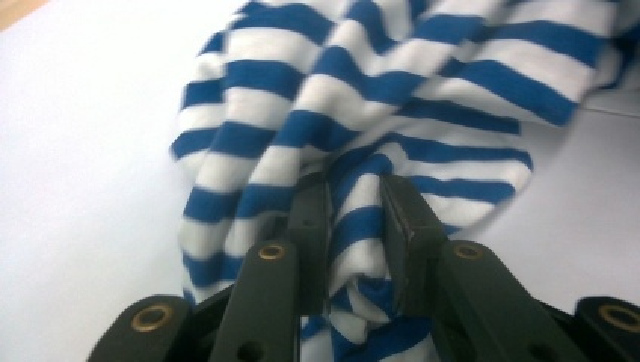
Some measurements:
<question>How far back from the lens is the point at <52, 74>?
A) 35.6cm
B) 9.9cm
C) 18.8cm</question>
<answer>C)</answer>
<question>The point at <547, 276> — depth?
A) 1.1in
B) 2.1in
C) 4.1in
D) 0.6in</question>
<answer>C)</answer>
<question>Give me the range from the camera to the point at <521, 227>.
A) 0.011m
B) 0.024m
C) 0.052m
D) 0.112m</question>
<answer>D)</answer>
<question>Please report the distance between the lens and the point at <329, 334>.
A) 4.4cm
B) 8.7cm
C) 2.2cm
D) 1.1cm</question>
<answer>B)</answer>
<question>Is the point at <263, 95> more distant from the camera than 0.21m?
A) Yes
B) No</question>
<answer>B)</answer>
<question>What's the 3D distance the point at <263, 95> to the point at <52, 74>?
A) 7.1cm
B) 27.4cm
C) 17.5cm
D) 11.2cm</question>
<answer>C)</answer>
